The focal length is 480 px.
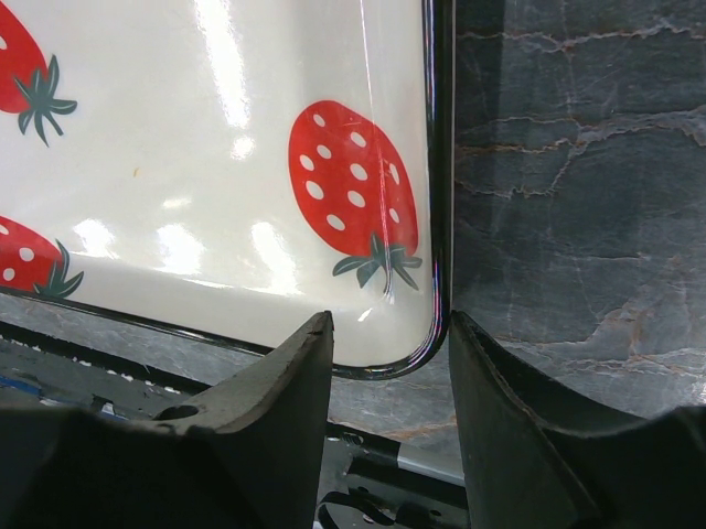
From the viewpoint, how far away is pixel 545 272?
13.7cm

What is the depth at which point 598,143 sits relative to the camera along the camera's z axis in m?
0.109

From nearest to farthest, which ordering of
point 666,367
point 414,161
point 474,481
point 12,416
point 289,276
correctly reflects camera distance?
point 12,416
point 474,481
point 414,161
point 666,367
point 289,276

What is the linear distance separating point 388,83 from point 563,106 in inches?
1.63

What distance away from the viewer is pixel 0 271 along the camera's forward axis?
24.9 cm

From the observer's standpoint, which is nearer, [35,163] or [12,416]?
[12,416]

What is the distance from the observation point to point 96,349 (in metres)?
0.296

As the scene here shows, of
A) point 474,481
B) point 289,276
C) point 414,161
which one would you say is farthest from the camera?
point 289,276

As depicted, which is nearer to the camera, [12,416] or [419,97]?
[12,416]

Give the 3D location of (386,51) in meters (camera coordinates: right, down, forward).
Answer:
(0.008, -0.050, 0.110)

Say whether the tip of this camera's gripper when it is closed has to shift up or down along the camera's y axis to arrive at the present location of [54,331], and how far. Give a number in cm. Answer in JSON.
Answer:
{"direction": "down", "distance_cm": 2.3}

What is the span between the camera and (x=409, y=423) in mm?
218

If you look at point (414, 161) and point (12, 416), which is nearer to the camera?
point (12, 416)

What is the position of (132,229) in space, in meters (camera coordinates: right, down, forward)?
(-0.087, -0.014, 0.198)

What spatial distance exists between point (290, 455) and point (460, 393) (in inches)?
1.86

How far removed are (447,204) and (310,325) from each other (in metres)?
0.049

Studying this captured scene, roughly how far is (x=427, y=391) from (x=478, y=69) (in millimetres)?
132

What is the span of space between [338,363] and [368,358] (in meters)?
0.013

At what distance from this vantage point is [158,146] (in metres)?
0.163

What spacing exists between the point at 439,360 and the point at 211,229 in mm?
98

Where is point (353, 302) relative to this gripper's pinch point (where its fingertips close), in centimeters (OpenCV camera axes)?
(-1.2, -0.4, 2.3)

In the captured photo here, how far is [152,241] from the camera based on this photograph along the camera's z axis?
198mm

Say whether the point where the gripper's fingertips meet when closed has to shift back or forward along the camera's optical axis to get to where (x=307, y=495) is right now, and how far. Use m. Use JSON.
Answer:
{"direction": "back", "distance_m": 0.049}

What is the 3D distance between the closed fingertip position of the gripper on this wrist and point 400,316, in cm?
1.2

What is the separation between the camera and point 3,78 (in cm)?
17.1

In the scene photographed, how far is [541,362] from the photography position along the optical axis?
0.161 m

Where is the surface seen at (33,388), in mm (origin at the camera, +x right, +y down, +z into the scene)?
(-237, 93, 375)
